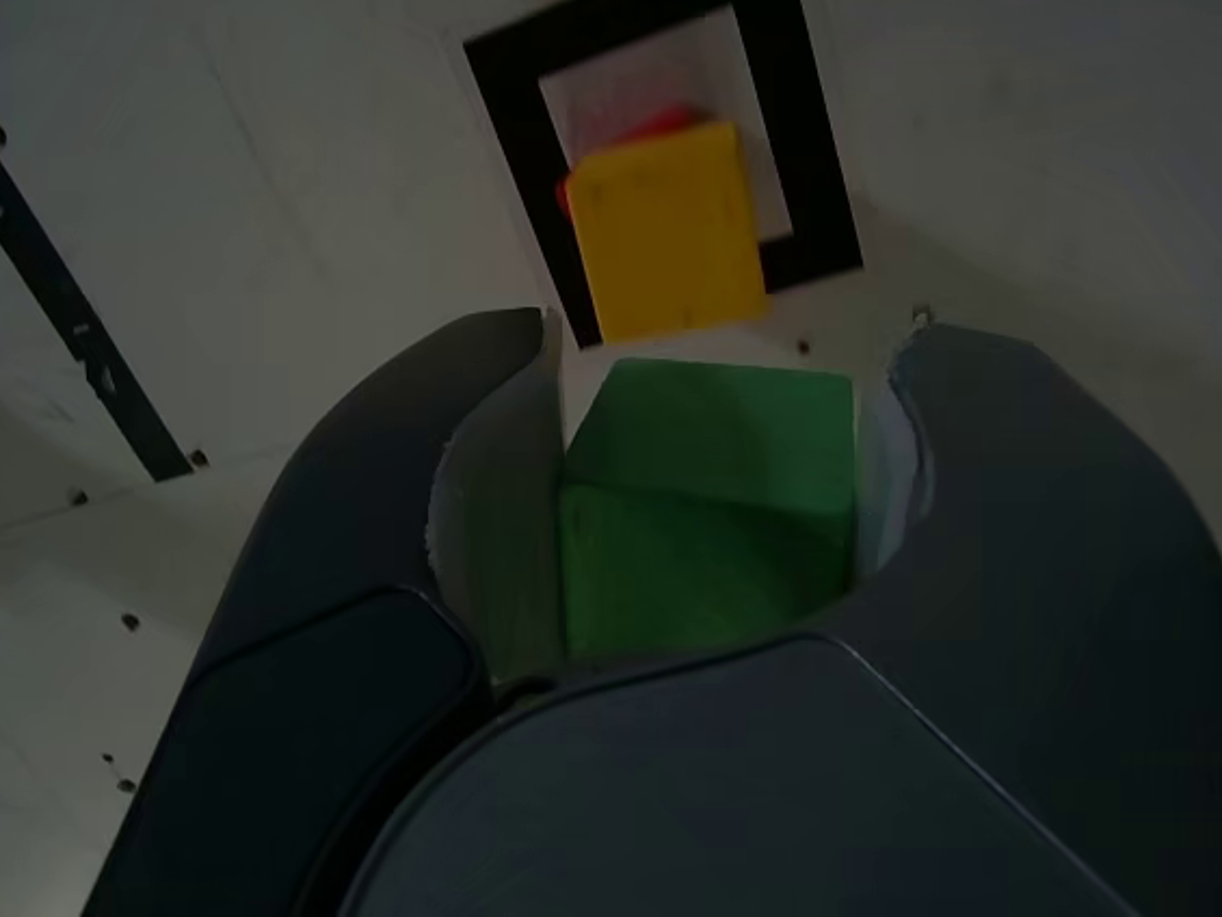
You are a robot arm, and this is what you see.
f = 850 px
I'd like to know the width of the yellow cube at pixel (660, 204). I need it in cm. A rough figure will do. Around 5 centimetres.
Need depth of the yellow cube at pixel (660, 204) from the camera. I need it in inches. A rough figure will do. Around 9 inches.
